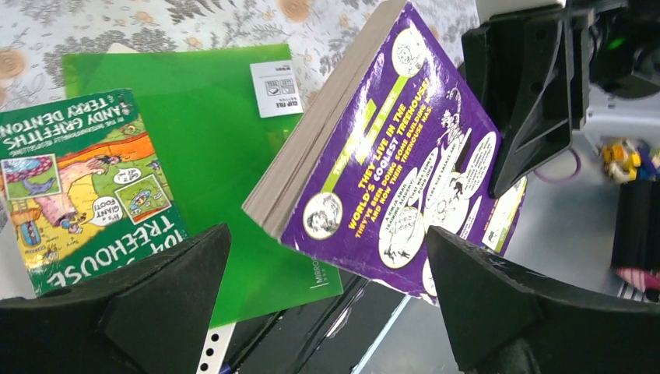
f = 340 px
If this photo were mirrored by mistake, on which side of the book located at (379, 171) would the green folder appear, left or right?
right

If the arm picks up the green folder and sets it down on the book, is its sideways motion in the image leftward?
no

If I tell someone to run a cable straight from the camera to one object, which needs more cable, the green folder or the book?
the green folder

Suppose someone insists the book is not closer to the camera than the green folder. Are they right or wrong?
wrong

